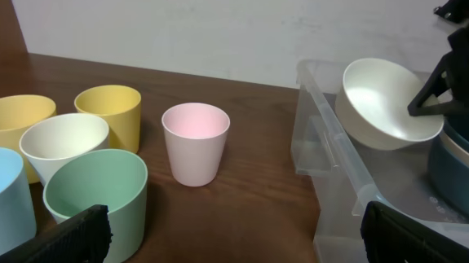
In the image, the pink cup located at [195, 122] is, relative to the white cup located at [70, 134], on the right.
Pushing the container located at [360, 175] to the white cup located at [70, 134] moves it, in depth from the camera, farther
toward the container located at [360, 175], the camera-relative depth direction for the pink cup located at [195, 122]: closer
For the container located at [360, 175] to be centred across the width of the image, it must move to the left.
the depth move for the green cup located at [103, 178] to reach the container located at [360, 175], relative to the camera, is closer
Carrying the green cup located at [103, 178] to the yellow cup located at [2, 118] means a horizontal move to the left in the frame.
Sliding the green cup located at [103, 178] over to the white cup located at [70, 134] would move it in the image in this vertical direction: up.
